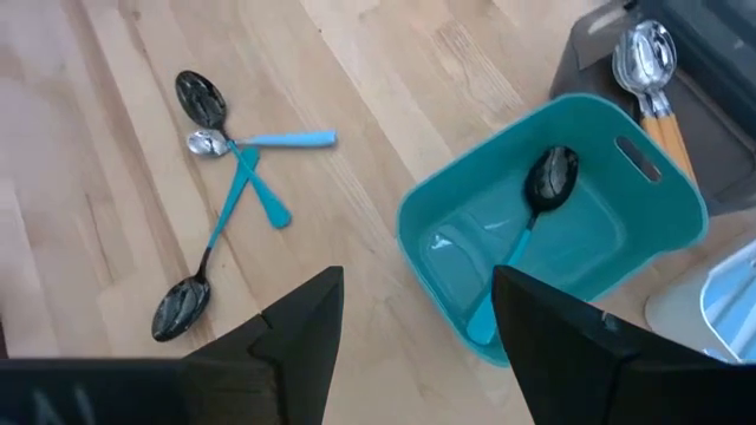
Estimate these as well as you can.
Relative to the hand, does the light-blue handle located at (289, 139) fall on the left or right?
left
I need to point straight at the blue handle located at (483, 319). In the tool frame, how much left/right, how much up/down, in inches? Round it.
right 3, down 5
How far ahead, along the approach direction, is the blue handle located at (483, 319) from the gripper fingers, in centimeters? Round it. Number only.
15
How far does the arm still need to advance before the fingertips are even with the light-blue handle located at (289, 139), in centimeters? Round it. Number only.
30
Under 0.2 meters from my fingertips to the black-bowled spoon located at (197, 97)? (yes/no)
no
